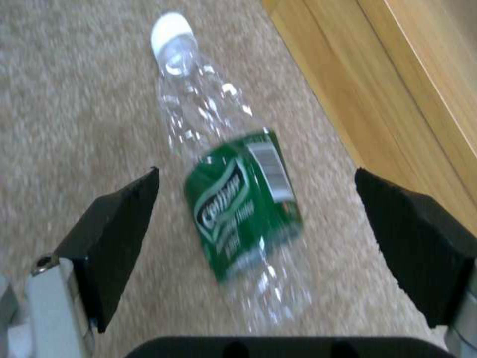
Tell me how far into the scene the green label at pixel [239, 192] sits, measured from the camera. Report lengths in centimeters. The depth is 13.2 cm.
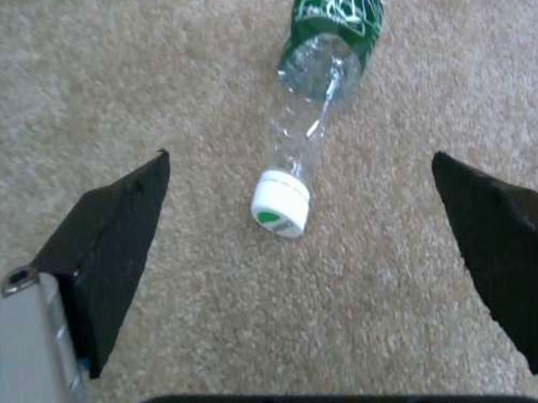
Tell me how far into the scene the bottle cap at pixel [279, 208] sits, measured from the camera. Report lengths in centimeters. The depth is 18.6 cm.
